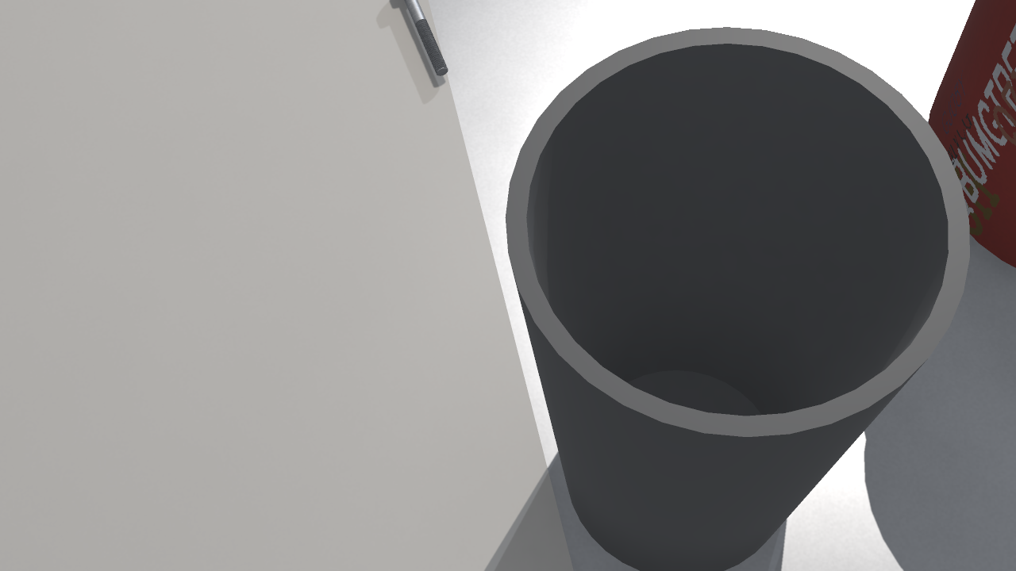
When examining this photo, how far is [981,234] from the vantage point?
13.15 inches

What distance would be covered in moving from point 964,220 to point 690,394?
0.110 meters

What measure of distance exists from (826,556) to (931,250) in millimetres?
103

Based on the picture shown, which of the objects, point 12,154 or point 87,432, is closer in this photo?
point 87,432

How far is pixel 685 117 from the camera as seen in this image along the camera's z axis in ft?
0.829

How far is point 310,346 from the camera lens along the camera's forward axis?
1.102 feet

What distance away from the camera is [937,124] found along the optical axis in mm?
339

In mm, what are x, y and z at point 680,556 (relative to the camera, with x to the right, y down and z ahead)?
(32, 50, 292)

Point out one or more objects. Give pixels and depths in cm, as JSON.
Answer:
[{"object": "cup", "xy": [725, 281], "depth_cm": 29.5}]

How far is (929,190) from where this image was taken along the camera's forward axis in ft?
0.754

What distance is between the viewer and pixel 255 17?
37.3 centimetres

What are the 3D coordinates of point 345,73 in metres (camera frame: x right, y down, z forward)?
(-0.037, -0.049, 0.365)

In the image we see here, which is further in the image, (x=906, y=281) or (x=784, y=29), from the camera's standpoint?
(x=784, y=29)

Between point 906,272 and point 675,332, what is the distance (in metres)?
0.079

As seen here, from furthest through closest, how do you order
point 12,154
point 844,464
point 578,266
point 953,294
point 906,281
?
point 12,154
point 844,464
point 578,266
point 906,281
point 953,294

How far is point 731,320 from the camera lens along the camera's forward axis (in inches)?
12.05

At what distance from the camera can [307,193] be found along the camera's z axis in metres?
0.352
